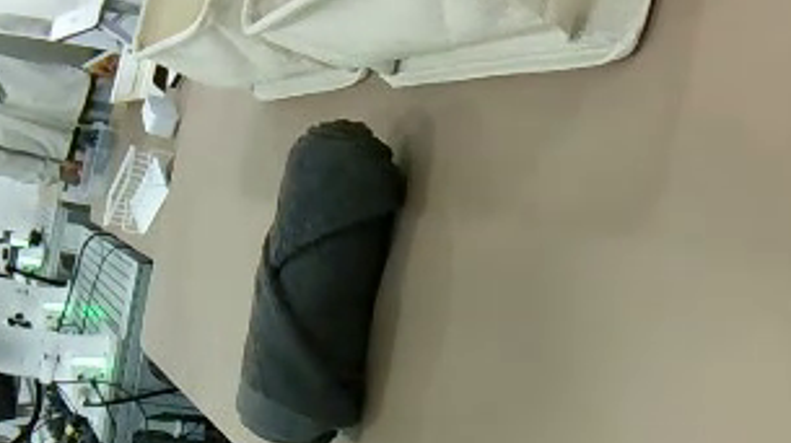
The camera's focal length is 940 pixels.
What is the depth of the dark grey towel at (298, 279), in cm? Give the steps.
Physical size ~ 7.7 cm
Edge pixels: (256, 271), (373, 294)
Size in pixels = sqrt((373 - 256)**2 + (294 - 271)**2) = 119 px
Distance from the camera = focal length * physical size / size in pixels = 940 * 7.7 / 119 = 60.8 cm
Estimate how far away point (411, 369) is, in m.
0.572
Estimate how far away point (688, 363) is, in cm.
37.9
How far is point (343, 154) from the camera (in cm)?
57.5
